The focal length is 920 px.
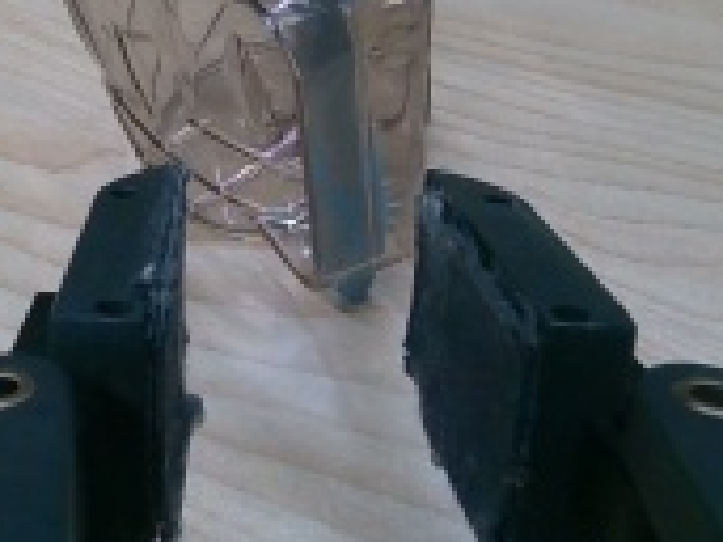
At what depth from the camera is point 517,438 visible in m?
0.083

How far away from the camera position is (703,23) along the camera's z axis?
0.236 m

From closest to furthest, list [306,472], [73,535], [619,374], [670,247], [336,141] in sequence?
1. [73,535]
2. [619,374]
3. [336,141]
4. [306,472]
5. [670,247]

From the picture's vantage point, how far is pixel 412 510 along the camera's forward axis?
169mm

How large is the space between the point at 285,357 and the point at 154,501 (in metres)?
0.108

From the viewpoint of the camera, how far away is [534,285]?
0.085m

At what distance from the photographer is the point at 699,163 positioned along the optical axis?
0.211m

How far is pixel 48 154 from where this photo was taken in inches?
9.01

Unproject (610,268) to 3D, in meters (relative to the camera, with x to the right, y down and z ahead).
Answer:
(0.050, -0.001, 0.196)

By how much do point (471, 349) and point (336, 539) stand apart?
3.39 inches

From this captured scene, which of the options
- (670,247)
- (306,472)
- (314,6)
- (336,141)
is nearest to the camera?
(314,6)

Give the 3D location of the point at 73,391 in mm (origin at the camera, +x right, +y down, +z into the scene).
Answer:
(-24, 10, 76)

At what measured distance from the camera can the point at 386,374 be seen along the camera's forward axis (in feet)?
0.607

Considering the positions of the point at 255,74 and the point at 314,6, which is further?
the point at 255,74

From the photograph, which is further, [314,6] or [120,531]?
[314,6]

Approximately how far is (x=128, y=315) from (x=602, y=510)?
4.4 cm

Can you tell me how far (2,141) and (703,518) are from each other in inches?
8.31

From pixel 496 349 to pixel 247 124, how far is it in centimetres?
9.8

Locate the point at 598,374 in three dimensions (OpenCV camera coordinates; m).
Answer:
(0.019, 0.008, 0.080)

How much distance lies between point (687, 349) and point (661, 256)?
0.022m

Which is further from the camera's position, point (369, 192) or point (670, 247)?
point (670, 247)

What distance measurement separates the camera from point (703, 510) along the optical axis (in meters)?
0.066

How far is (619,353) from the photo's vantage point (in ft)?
0.262
